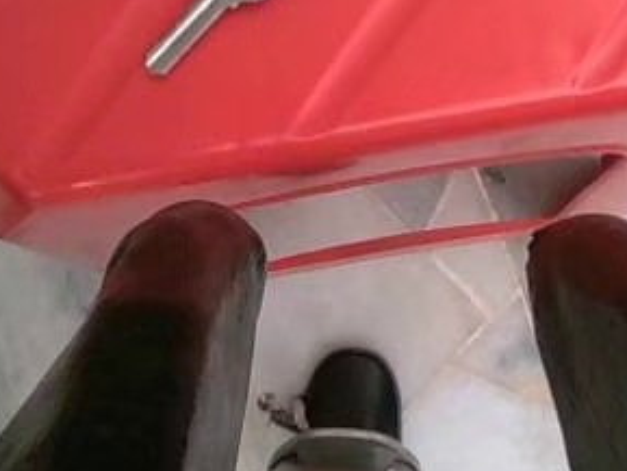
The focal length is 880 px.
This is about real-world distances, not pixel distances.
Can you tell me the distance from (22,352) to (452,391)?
32.1cm

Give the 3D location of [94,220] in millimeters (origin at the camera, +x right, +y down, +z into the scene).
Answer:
(-60, -5, 241)

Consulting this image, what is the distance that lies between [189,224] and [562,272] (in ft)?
0.131

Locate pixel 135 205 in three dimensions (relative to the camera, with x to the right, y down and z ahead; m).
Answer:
(-0.046, -0.008, 0.231)

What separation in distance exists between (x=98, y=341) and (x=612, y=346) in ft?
0.142

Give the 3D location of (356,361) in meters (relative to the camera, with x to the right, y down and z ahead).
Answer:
(0.031, 0.090, 0.637)

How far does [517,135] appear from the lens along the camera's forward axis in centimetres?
21.9

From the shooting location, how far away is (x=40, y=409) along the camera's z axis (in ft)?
0.213

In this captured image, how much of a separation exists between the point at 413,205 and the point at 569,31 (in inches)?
17.25

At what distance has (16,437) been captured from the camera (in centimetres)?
6.4

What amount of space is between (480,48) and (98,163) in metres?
0.100

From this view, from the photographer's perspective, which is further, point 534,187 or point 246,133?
point 534,187

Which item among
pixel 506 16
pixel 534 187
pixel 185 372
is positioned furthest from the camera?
pixel 534 187

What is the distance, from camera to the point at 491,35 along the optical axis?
214 mm

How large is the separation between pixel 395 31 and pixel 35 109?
0.305 ft

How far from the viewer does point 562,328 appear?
91 millimetres

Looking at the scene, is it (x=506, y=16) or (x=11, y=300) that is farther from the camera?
(x=11, y=300)

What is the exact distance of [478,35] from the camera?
215 mm

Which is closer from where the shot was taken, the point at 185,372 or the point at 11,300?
the point at 185,372

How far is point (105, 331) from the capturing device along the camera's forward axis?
7.1 cm

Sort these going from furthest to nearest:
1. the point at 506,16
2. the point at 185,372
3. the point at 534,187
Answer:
the point at 534,187
the point at 506,16
the point at 185,372

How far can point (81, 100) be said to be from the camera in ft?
0.730

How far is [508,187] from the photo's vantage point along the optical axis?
0.645 m
